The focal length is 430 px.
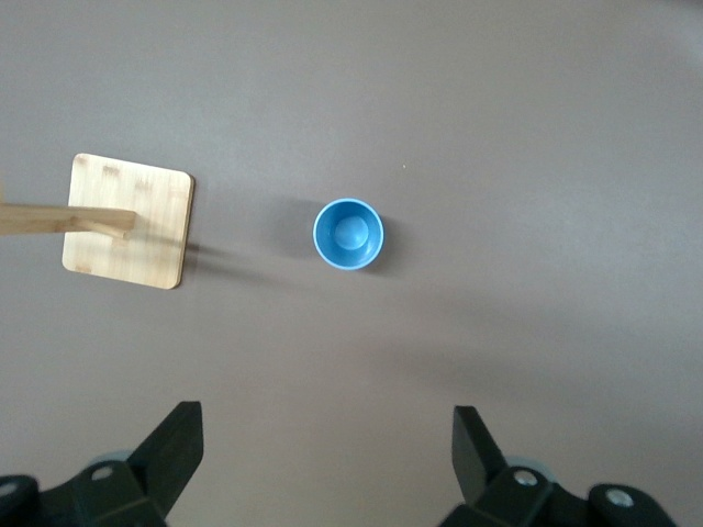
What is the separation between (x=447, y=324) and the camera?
1.943ft

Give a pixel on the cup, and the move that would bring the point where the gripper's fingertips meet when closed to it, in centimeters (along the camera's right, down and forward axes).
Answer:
(350, 235), offset (0.5, -10.6, 40.4)

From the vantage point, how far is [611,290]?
0.586 meters

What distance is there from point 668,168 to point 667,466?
1.394ft

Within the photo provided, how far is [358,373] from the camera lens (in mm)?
601

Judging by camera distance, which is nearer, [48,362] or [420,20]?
[420,20]

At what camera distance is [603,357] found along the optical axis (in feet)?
1.956

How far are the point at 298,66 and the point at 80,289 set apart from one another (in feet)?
1.406

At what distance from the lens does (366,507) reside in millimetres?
623

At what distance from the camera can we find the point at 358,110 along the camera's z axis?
1.844ft

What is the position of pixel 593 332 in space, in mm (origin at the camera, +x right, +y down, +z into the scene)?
(334, 90, 592)

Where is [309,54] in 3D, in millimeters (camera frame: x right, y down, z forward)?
(-60, -280, 555)

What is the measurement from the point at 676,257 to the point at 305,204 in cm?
51.3

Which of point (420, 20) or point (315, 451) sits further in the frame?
point (315, 451)

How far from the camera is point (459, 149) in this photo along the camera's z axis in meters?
0.567

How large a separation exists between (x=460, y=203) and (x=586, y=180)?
0.172 meters

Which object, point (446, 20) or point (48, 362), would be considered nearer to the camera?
point (446, 20)

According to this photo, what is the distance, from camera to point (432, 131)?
564 mm
